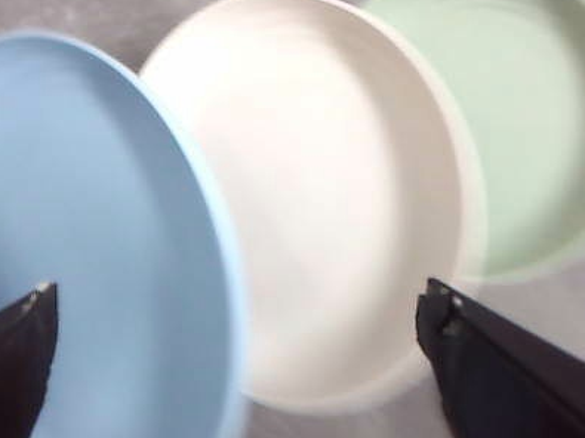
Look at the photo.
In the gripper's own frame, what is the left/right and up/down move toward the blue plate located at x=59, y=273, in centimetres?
7.5 cm left, 6.7 cm down
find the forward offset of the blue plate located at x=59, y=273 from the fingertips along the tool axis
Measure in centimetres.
13.1 cm
